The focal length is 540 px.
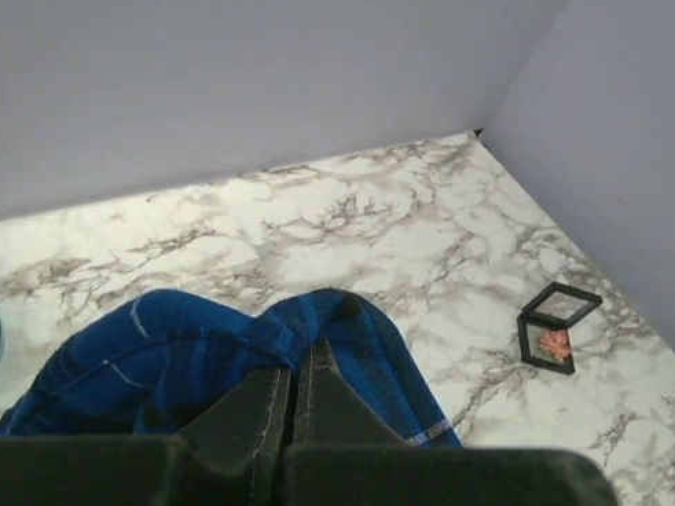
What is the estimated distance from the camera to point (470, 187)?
2.798ft

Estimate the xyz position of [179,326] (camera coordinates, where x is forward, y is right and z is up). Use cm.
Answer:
(13.3, -4.0, -1.8)

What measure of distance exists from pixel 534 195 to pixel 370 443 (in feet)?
3.086

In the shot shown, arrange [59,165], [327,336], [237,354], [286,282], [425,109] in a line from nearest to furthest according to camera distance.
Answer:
[237,354]
[327,336]
[59,165]
[286,282]
[425,109]

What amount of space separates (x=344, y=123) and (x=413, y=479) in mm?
744

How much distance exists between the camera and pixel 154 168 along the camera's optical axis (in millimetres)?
619

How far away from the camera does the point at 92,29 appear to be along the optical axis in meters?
0.461

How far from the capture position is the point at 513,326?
69.2 centimetres

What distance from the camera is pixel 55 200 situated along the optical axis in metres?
0.575

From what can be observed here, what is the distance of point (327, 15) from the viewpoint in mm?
592

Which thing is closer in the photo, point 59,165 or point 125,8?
point 125,8

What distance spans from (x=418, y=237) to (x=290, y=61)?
284mm

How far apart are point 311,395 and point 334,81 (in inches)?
24.71

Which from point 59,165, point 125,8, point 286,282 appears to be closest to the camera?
point 125,8

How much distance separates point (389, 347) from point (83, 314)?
442 millimetres

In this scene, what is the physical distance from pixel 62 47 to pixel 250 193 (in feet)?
0.927

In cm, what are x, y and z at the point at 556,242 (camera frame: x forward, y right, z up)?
(83.3, 33.5, 1.5)

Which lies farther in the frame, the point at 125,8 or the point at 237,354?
the point at 125,8

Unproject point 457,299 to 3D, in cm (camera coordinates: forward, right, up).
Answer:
(69.1, 15.3, -5.9)

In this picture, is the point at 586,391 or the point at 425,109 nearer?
the point at 586,391

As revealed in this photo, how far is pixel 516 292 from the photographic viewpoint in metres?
0.734

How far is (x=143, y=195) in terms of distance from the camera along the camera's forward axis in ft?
2.075

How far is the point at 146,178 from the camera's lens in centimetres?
62.4
